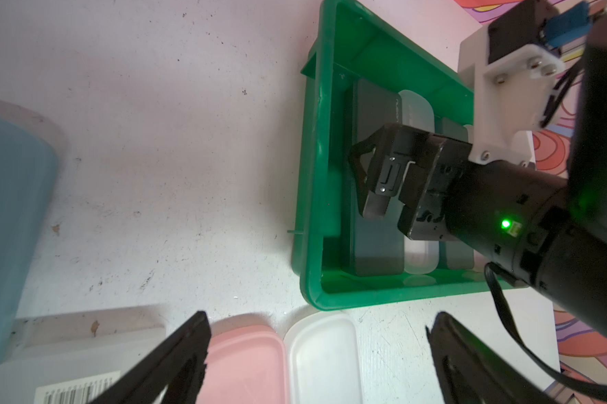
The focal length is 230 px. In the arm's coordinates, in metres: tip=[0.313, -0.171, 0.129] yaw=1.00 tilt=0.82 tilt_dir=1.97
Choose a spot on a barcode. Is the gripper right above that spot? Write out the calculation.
Barcode: pixel (77, 391)
Where the gripper would land: (247, 281)
Gap right in the image ≈ -0.092 m
Gap up in the image ≈ -0.041 m
Image right, in the arm's axes = (cos(yaw), sin(yaw)) = (cos(1.00), sin(1.00)) = (0.540, 0.841)
Image up, in the arm's axes = (-sin(yaw), cos(yaw)) = (-0.841, 0.540)
Move = gap right × image right + gap up × image up = -0.092 × (0.540, 0.841) + (-0.041) × (-0.841, 0.540) = (-0.015, -0.100) m
Goal = tip + move = (0.313, -0.171) + (-0.015, -0.100) = (0.298, -0.271) m
Distance to move = √((-0.015)² + (-0.100)²) = 0.101 m
Lined up (within 0.02 m)? 0.101 ≥ 0.02, so no
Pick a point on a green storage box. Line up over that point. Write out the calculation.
Green storage box: pixel (358, 47)
Where the gripper would land: (247, 281)
Gap right in the image ≈ 0.093 m
Gap up in the image ≈ 0.219 m
Image right, in the arm's axes = (cos(yaw), sin(yaw)) = (cos(1.00), sin(1.00)) = (0.540, 0.841)
Image up, in the arm's axes = (-sin(yaw), cos(yaw)) = (-0.841, 0.540)
Move = gap right × image right + gap up × image up = 0.093 × (0.540, 0.841) + 0.219 × (-0.841, 0.540) = (-0.134, 0.196) m
Goal = tip + move = (0.313, -0.171) + (-0.134, 0.196) = (0.179, 0.025) m
Distance to move = √((-0.134)² + 0.196²) = 0.237 m
Lined up before moving (within 0.02 m)? 0.237 ≥ 0.02, so no
